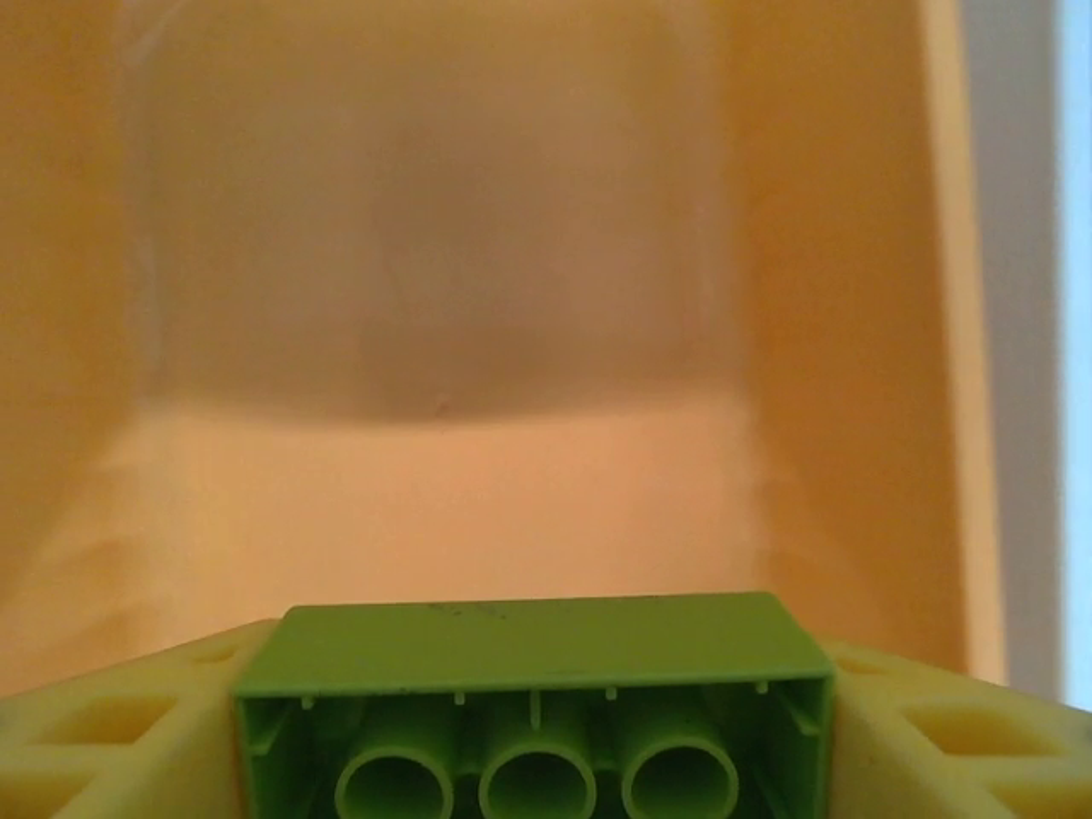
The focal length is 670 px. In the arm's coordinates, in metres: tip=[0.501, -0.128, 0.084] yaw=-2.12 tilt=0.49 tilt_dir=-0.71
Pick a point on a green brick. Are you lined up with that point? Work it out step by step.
Green brick: at (627, 707)
Spot straight below the gripper: (540, 660)
Error right in the image ≈ 0.008 m
Error up in the image ≈ 0.002 m
Image right, in the arm's axes = (cos(yaw), sin(yaw)) = (cos(-2.12), sin(-2.12)) = (-0.522, -0.853)
Image up, in the arm's axes = (-sin(yaw), cos(yaw)) = (0.853, -0.522)
Move = error right × image right + error up × image up = 0.008 × (-0.522, -0.853) + 0.002 × (0.853, -0.522) = (-0.002, -0.008) m
Target = tip + move = (0.501, -0.128) + (-0.002, -0.008) = (0.499, -0.136) m
Length of the move = √((-0.002)² + (-0.008)²) = 0.008 m
Lined up (within 0.02 m)? 0.008 < 0.02, so yes
